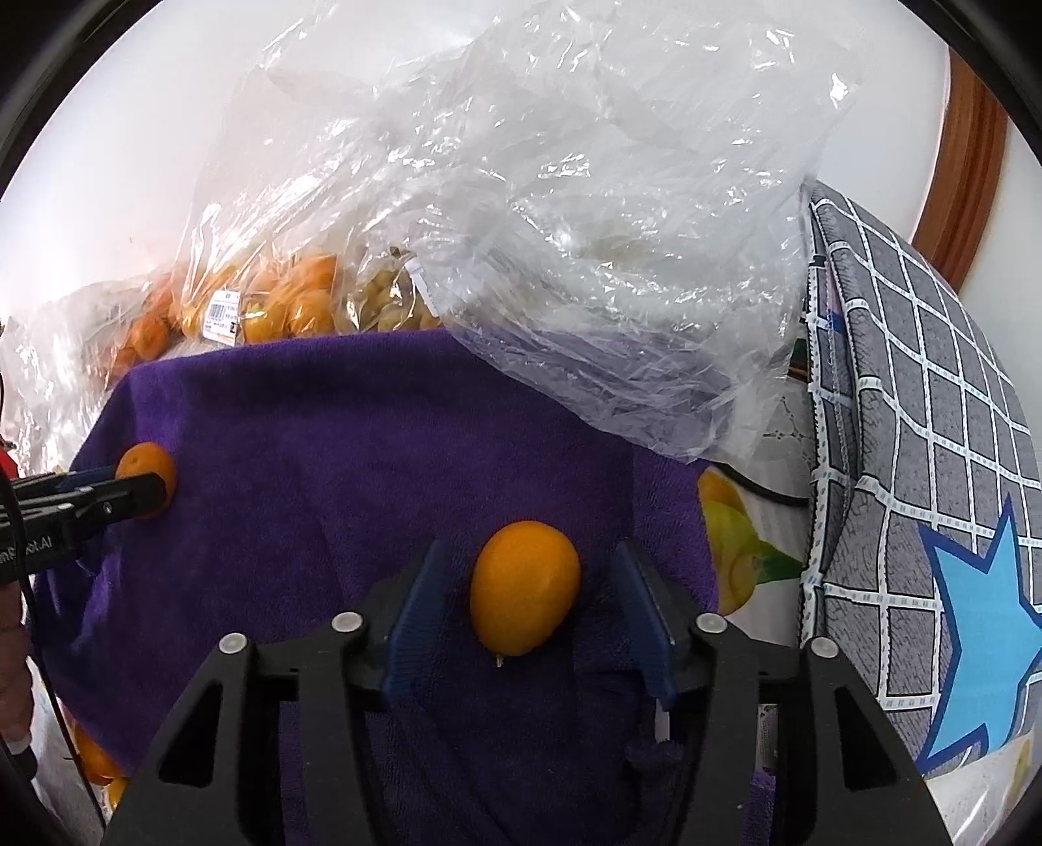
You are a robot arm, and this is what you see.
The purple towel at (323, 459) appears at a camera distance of 6.4 inches.
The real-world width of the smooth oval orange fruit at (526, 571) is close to 1.2 inches.
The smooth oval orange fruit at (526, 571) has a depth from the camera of 4.1 inches.
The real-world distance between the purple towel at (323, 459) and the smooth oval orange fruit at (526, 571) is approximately 4.3 inches.
